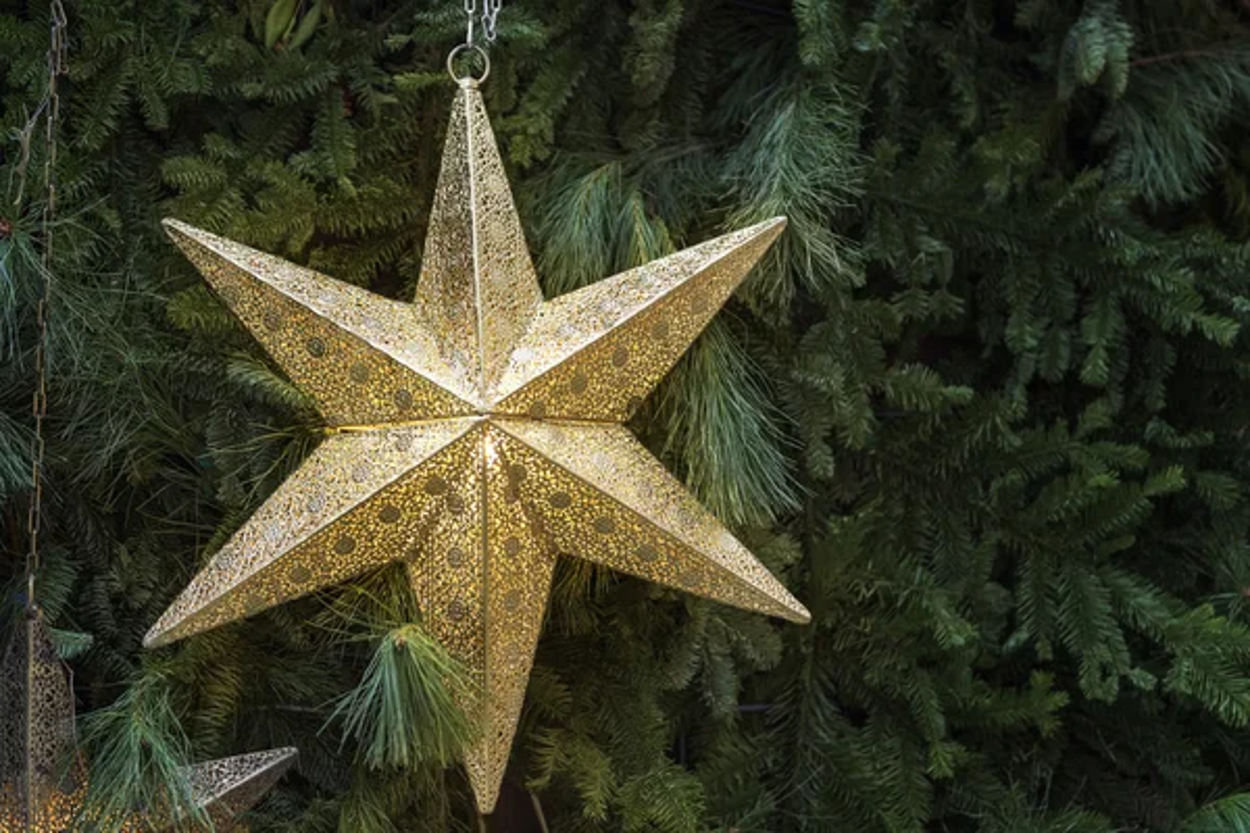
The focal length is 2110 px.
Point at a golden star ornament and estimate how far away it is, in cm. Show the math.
Pixel: (478, 432)
Edges: (153, 632), (778, 232)
Apparent size = √((778 - 153)² + (632 - 232)²) = 742 px
True size ≈ 58.0 cm
Distance = focal length · true size / apparent size = 2110 · 58.0 / 742 = 164.9 cm
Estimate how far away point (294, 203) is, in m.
1.743
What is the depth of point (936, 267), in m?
1.902
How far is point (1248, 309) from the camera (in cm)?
189.8
